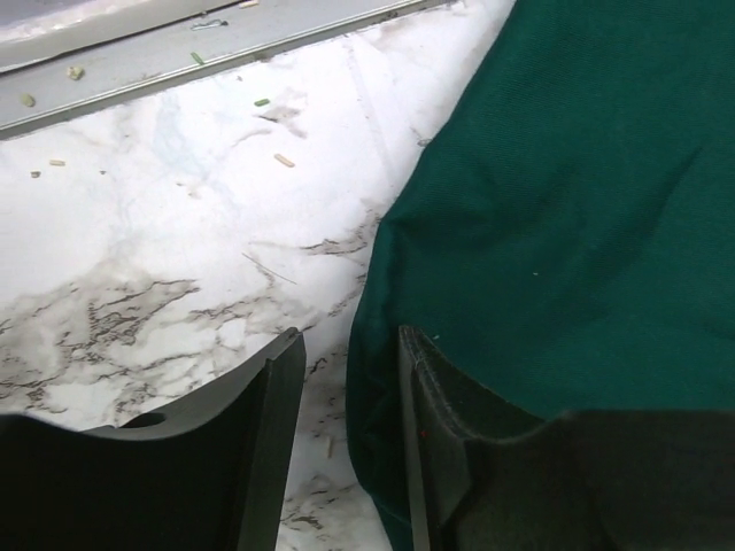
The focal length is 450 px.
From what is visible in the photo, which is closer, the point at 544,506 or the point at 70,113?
the point at 544,506

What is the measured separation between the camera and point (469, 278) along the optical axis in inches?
5.80

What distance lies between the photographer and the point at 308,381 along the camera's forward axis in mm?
154

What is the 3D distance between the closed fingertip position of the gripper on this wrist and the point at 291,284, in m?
0.028

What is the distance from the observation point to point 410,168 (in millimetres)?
158

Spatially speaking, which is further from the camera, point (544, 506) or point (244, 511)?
point (244, 511)

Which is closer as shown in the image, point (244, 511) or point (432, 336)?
point (244, 511)

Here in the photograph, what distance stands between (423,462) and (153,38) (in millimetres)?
186

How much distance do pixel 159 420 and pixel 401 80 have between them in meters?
0.136

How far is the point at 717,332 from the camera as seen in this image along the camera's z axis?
0.490 ft

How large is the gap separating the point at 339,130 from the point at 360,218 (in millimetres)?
32

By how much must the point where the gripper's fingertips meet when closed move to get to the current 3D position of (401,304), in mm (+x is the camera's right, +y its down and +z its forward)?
(17, -11, -3)

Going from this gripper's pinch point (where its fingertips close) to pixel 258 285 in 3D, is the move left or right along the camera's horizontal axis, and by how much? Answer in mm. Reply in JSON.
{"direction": "left", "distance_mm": 32}

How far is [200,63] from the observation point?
17.5 cm

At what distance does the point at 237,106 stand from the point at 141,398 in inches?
4.24

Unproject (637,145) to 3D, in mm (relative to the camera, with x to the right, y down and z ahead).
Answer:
(89, -46, 150)

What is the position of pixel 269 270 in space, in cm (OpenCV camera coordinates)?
(-3.6, -0.4, 15.6)

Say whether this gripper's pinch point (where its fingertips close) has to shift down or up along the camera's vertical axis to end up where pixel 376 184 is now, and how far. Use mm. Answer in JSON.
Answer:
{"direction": "up", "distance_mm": 52}

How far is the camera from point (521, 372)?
0.147 m

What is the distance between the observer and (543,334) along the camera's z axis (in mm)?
148

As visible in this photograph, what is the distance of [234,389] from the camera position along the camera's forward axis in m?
0.090

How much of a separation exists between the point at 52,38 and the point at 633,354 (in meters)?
0.238

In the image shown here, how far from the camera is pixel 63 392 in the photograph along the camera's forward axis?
0.155 meters

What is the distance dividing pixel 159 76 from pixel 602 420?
19.7cm

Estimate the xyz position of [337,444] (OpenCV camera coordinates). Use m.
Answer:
(-0.012, 0.055, 0.153)

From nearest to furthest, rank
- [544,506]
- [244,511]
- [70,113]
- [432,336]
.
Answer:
[544,506] → [244,511] → [432,336] → [70,113]

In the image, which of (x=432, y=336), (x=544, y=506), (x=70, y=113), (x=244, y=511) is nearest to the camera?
(x=544, y=506)
